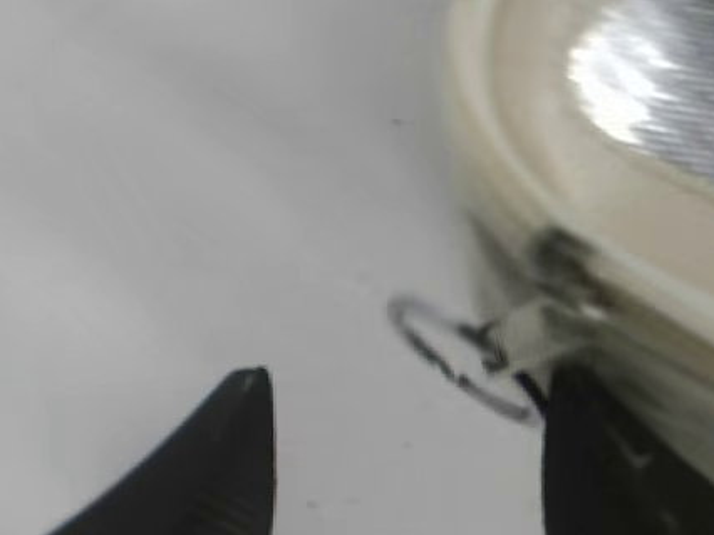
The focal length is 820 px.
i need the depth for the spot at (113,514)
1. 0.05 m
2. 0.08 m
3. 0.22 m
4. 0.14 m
2.
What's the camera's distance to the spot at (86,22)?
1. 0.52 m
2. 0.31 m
2.
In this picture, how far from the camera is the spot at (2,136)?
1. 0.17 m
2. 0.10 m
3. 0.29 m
3.
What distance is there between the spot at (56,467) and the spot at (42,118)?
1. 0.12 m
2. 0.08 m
1.
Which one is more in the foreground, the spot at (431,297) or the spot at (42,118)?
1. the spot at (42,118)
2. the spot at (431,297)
2.
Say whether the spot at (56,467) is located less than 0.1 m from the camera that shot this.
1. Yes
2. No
2.
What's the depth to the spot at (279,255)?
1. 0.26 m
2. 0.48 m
1.
